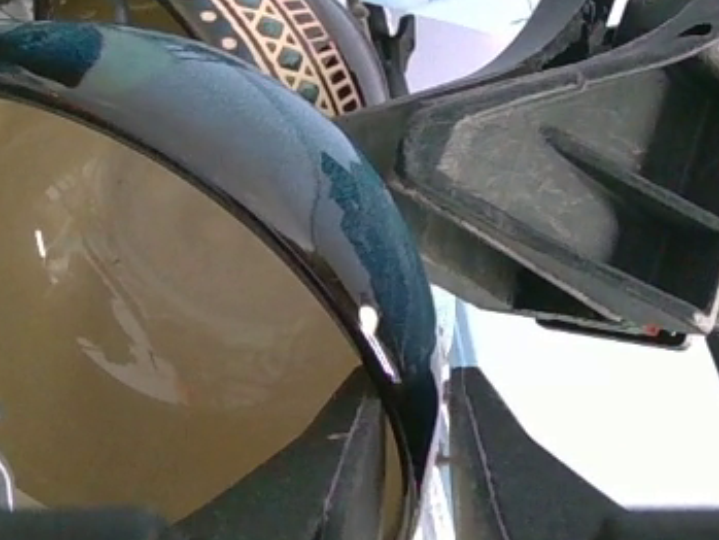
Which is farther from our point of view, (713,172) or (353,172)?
(713,172)

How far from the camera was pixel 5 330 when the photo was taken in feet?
0.56

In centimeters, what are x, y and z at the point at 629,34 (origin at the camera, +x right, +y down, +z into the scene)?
(7.6, -6.6, 24.2)

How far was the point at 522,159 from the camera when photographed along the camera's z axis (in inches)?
6.62

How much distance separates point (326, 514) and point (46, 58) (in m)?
0.07

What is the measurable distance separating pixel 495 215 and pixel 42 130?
3.21 inches

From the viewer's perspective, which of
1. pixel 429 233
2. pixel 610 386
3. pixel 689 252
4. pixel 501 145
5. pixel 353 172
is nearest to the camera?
pixel 353 172

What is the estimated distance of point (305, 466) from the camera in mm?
98

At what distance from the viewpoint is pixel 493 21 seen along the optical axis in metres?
0.63

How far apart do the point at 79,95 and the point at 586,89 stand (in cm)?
10.2

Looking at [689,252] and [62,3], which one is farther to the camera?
[62,3]

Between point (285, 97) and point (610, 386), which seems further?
point (610, 386)

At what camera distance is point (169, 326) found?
0.17 meters

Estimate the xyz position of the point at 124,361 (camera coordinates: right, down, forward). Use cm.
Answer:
(-4.5, 1.8, 17.7)

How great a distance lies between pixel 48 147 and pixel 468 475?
9.9 cm

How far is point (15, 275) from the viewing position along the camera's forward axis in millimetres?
170

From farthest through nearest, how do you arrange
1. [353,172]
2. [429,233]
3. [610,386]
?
1. [610,386]
2. [429,233]
3. [353,172]

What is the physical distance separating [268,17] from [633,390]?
67.2cm

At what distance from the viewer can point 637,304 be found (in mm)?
178

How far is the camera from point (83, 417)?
0.583 ft

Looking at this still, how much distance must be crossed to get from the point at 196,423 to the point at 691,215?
0.367 feet

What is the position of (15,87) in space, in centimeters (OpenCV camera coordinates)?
(-4.4, -2.4, 11.8)

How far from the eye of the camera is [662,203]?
185 millimetres
